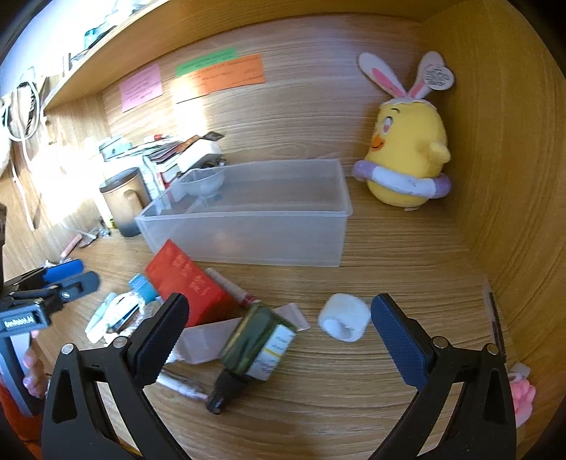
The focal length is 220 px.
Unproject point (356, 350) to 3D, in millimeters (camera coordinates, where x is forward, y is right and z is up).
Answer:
(157, 65, -97)

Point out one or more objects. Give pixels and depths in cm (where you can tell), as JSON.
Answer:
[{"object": "green bottle", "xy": [256, 345], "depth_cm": 13.4}, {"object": "white roll", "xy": [345, 320], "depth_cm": 15.0}, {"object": "desk", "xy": [353, 389], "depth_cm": 12.9}, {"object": "clear bin", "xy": [254, 240]}, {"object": "red box", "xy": [190, 283], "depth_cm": 19.5}, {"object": "white sachet", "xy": [201, 339], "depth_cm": 16.1}]

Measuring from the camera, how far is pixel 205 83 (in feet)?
1.165

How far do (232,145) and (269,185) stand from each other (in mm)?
160

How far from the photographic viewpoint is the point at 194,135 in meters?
0.431

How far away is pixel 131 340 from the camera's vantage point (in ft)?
0.203

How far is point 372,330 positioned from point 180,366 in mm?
177

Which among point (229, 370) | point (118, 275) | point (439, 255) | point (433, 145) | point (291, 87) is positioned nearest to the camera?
point (229, 370)

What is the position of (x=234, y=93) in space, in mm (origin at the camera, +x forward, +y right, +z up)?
(365, -90, 283)

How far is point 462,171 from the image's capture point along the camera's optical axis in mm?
227

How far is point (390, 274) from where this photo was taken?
0.711 ft

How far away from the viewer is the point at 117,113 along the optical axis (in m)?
0.404

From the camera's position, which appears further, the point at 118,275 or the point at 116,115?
the point at 116,115

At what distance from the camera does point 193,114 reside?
0.400 m

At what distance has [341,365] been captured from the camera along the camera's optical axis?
0.149 metres

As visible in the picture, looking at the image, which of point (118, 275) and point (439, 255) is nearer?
point (439, 255)

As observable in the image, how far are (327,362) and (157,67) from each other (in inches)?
23.82

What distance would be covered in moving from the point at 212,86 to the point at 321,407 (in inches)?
20.42
